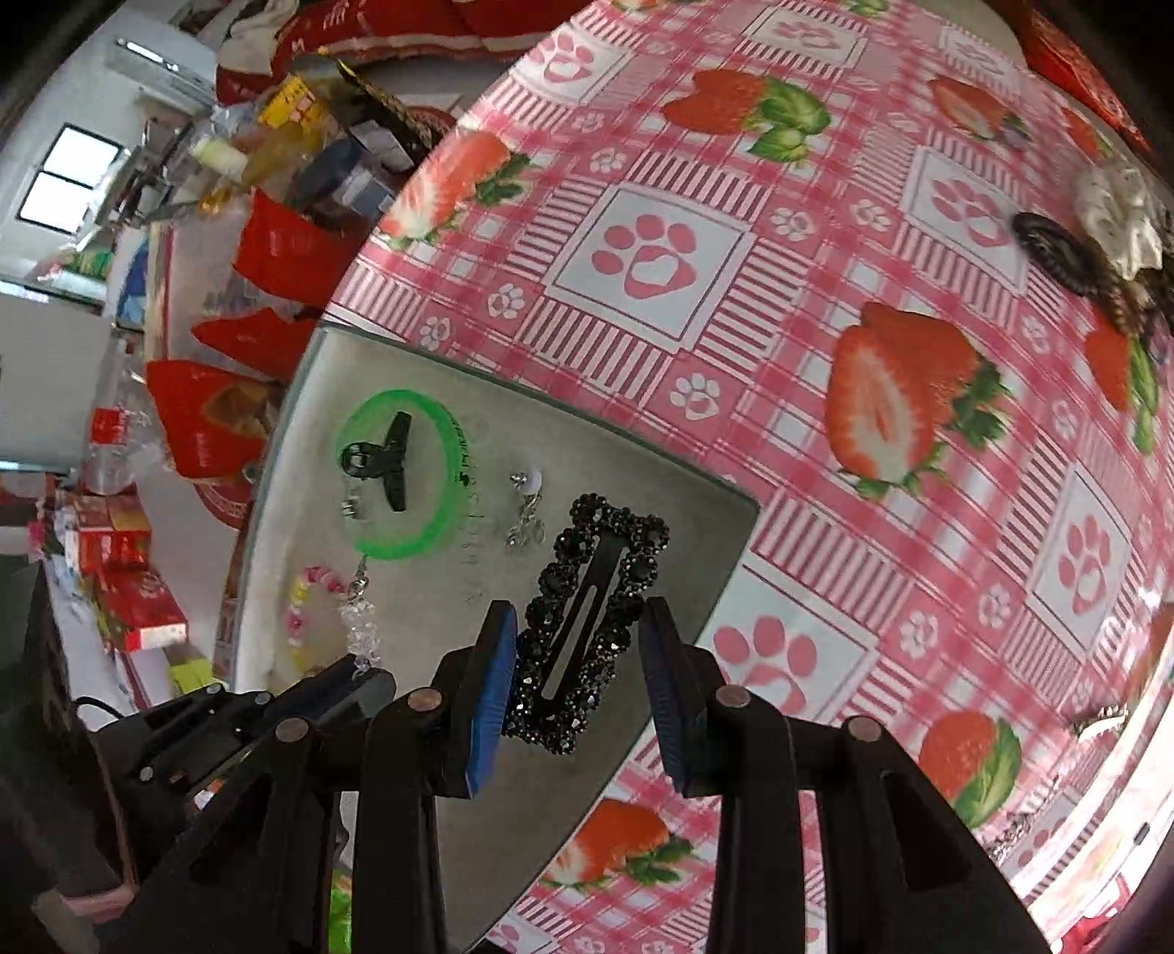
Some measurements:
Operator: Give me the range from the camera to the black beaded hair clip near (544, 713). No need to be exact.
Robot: 0.13 m
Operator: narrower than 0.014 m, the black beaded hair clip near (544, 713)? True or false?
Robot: false
